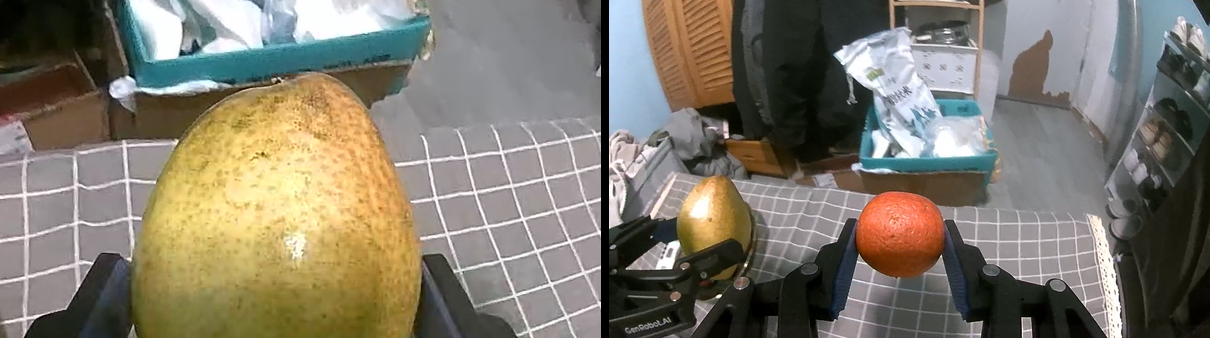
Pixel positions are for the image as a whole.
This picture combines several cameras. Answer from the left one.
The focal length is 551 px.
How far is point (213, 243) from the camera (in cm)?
8.8
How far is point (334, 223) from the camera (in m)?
0.089
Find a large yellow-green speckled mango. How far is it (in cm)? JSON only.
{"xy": [275, 276], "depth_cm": 8.5}
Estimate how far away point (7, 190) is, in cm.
37.1
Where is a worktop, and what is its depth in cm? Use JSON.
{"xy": [539, 194], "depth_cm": 45.3}
